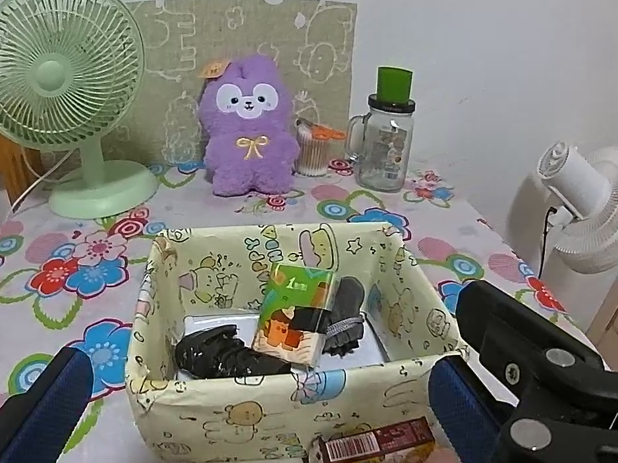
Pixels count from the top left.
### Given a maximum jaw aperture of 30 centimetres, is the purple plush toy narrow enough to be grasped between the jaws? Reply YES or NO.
YES

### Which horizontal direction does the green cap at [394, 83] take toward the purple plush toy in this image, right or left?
left

